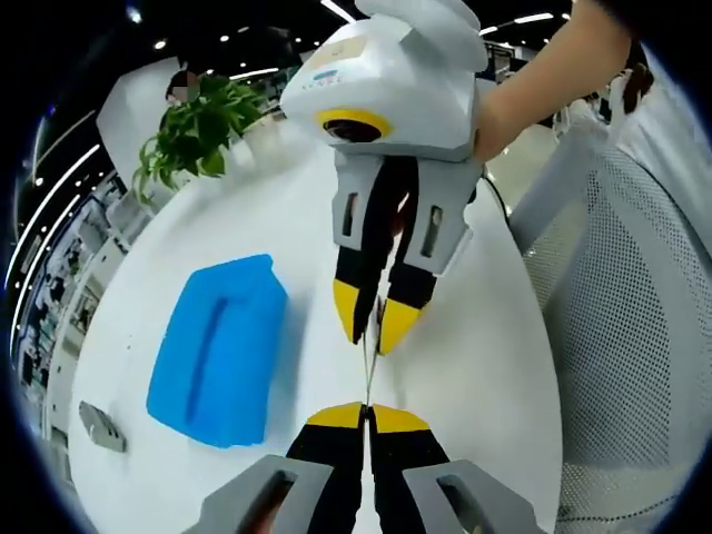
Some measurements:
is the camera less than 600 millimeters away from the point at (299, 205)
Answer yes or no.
yes
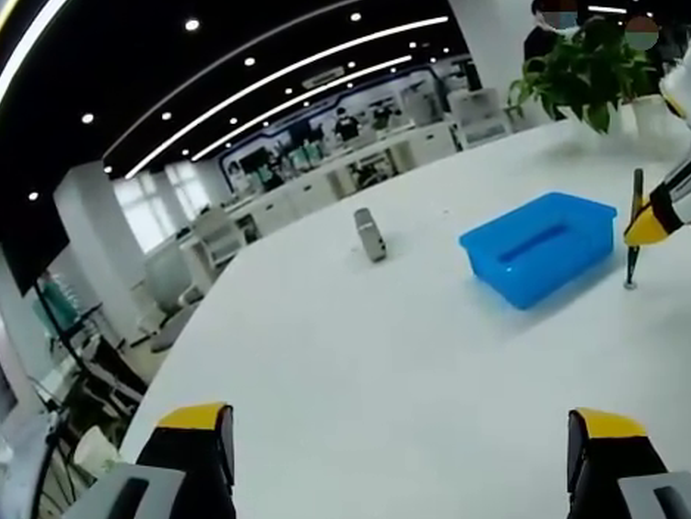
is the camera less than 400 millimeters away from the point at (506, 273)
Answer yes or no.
yes
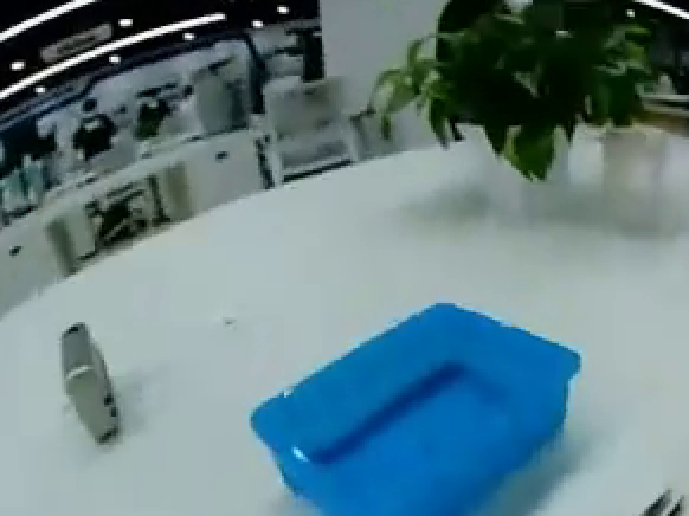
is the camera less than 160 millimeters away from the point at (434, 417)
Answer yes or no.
no
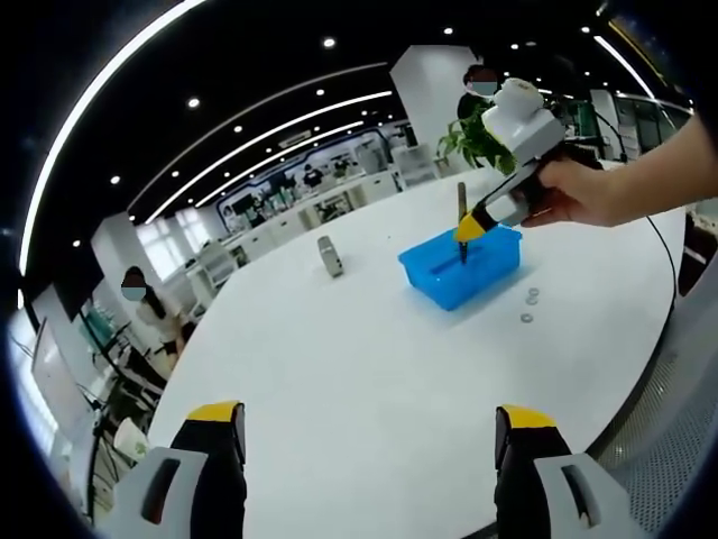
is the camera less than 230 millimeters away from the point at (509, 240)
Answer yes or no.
no
